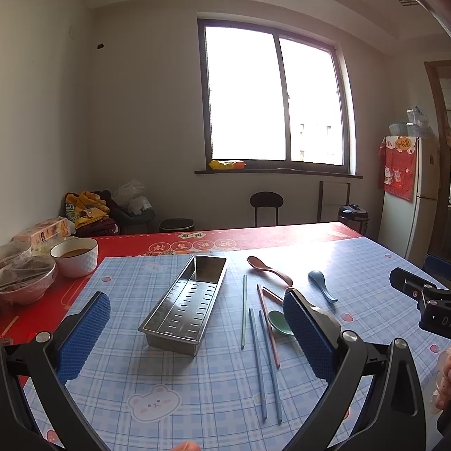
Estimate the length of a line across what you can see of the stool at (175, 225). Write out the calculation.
Real span ≈ 22.8 cm
Opposite edges: (159, 226), (193, 224)
Span in the image = √((193 − 159)² + (226 − 224)²) = 34 px
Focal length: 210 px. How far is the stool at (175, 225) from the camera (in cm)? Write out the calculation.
Distance from the camera = focal length × real span / span in the image = 210 × 22.8 / 34 = 140.8 cm
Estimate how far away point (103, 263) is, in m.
0.599
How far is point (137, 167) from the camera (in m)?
1.431
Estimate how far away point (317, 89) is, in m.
1.414
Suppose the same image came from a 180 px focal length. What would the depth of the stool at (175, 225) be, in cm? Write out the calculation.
Distance from the camera = focal length × real span / span in the image = 180 × 22.8 / 34 = 120.7 cm
